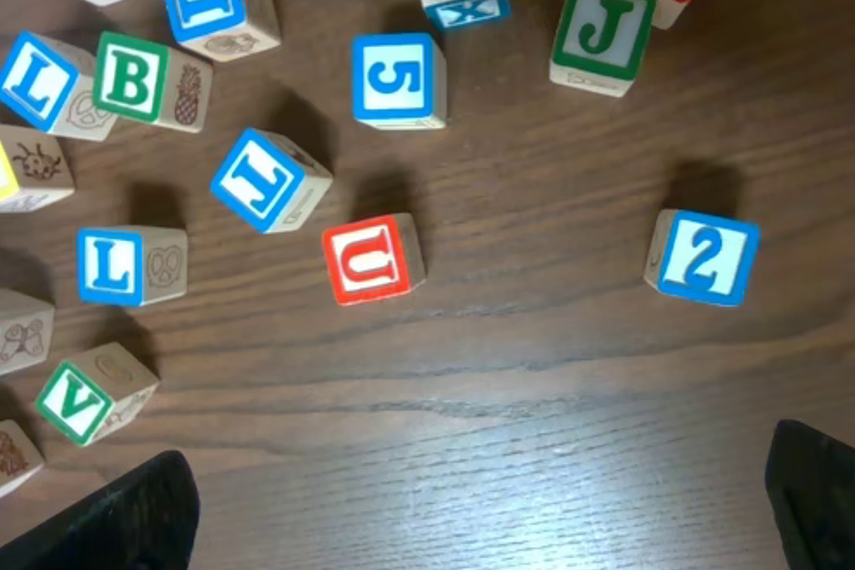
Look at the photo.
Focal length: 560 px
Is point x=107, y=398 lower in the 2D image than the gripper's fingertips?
No.
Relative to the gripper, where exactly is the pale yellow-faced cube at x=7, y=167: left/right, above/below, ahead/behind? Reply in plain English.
19.0 centimeters left, 1.9 centimeters up and 15.6 centimeters forward in the gripper frame.
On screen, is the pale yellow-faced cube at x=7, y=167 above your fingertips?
Yes.
